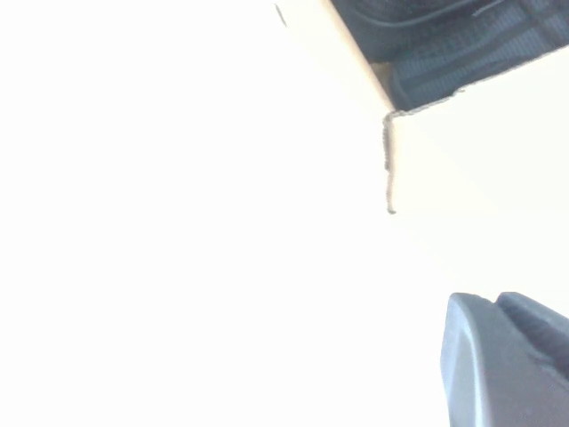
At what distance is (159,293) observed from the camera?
0.370m

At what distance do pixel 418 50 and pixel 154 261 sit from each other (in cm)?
25.2

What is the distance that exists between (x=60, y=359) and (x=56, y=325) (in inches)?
0.95

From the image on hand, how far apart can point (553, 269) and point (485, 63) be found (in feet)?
0.498

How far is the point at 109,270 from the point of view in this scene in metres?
0.371

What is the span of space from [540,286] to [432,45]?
0.190 meters

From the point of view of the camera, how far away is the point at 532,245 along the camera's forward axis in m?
0.370

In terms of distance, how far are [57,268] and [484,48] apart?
344 millimetres

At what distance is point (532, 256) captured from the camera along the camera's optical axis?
368 millimetres

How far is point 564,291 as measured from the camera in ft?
1.173

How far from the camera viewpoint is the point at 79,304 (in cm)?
37.7

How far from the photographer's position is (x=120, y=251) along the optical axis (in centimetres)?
37.4

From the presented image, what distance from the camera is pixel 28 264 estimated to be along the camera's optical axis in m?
0.389

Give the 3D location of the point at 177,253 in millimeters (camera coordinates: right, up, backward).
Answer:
(-72, -23, -376)

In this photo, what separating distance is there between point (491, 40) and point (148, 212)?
0.906ft

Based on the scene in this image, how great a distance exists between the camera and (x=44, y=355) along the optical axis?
1.221ft

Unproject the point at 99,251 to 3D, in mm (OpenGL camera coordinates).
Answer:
(-126, -21, -375)

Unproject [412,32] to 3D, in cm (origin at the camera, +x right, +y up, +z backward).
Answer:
(10.1, 14.4, -41.4)
